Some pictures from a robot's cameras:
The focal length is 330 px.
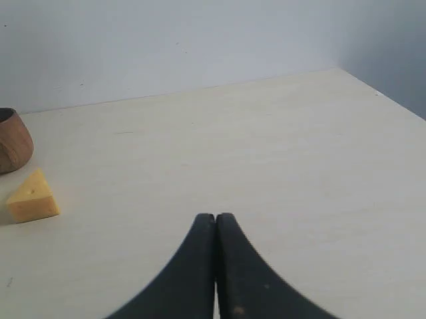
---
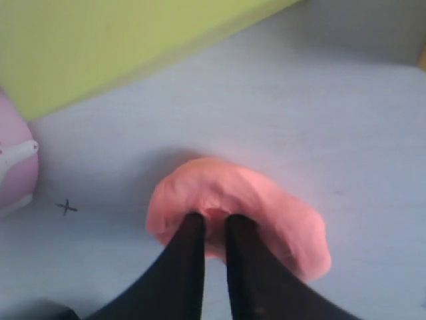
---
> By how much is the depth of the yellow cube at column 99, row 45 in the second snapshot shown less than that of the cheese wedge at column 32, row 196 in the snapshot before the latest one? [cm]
31.7
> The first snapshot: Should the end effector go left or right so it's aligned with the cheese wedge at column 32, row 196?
left
